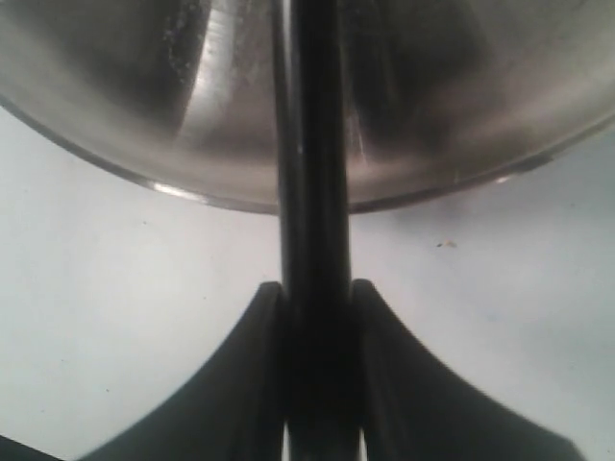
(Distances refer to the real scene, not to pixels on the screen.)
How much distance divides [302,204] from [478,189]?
0.079 metres

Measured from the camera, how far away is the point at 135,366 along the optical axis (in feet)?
0.697

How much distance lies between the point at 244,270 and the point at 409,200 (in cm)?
7.1

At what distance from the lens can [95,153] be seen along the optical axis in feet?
0.540

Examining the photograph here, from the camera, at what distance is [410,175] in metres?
0.146

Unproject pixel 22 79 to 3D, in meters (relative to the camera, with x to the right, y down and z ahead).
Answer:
(-0.095, -0.044, 0.161)

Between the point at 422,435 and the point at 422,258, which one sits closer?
the point at 422,435

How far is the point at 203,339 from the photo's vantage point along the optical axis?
0.651ft

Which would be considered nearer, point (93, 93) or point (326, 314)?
point (326, 314)

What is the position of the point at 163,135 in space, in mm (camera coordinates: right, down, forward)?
(-47, -25, 158)

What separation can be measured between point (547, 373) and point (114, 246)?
169 millimetres

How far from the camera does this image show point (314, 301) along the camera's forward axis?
0.095 metres

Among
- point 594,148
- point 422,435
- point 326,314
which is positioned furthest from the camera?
point 594,148

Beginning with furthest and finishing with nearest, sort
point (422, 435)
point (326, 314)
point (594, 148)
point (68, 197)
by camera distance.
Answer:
point (68, 197) → point (594, 148) → point (326, 314) → point (422, 435)

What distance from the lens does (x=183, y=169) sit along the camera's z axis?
157 mm

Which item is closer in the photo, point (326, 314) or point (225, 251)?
point (326, 314)

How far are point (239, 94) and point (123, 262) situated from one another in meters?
0.092

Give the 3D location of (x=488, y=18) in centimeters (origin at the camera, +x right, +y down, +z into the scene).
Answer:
(4.9, -5.2, 12.9)

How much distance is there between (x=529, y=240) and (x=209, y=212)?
0.112 m

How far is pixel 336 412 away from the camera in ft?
0.313

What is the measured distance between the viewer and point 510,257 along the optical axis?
156 mm

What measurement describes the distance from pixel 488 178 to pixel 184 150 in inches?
3.79

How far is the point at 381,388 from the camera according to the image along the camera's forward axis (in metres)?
0.072
